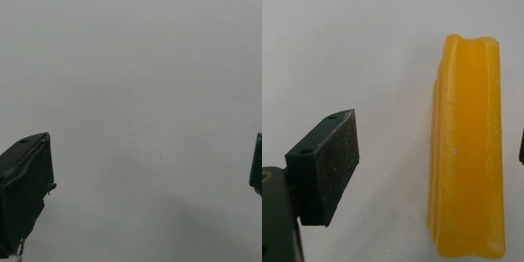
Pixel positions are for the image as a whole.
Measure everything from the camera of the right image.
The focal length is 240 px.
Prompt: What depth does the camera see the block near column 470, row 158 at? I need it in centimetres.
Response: 10.6 centimetres.

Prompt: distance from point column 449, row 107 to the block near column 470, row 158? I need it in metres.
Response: Around 0.027 metres, point to point.

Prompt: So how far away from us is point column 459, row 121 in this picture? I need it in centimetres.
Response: About 11.1 centimetres from the camera.

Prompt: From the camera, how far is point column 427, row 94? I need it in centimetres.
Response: About 18.4 centimetres from the camera.

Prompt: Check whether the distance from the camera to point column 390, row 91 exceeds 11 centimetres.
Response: Yes

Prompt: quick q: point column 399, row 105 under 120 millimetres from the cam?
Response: No

